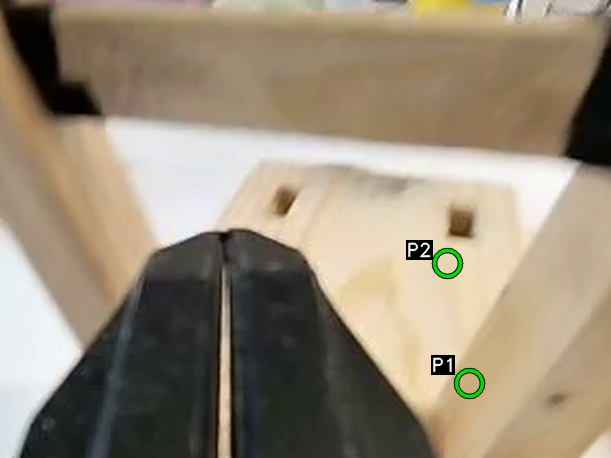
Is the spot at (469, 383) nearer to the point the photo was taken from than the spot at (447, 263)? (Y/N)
Y
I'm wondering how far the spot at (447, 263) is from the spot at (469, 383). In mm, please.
109
